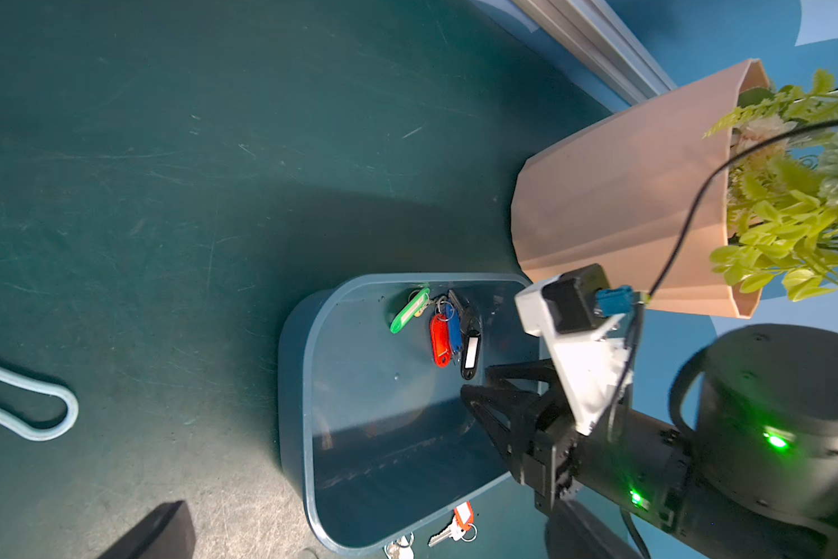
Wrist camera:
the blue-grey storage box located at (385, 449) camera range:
12.6 in
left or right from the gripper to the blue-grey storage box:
right
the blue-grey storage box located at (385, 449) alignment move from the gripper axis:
right: 0.5 in, down: 6.8 in
